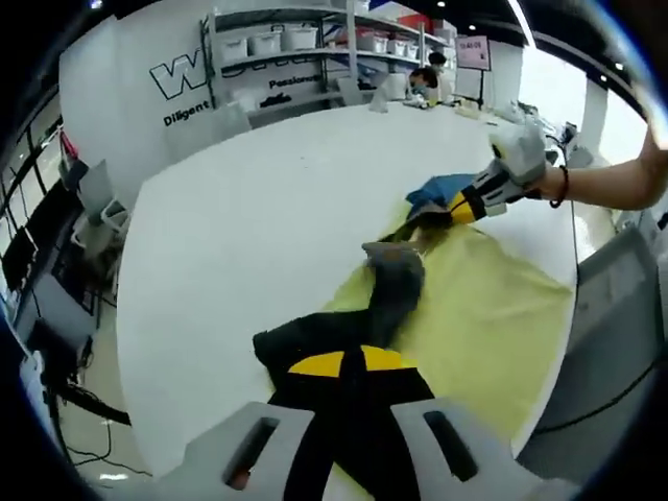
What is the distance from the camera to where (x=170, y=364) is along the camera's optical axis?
0.15 meters

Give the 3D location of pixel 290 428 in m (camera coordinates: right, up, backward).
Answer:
(-0.015, -0.053, -0.049)

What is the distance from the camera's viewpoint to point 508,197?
0.684ft

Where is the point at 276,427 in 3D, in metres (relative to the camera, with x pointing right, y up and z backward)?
(-0.020, -0.057, -0.052)

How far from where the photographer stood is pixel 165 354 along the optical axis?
156 mm

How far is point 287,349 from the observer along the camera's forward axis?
13.9 cm

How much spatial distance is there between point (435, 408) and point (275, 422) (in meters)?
0.05

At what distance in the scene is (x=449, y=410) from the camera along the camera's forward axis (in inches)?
2.05

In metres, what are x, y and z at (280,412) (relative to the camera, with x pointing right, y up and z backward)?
(-0.019, -0.053, -0.056)

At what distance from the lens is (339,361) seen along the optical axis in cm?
9.2

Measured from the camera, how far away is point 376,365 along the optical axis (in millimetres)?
88

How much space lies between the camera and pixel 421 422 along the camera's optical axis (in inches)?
1.95

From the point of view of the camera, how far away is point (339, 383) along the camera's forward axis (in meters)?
0.08
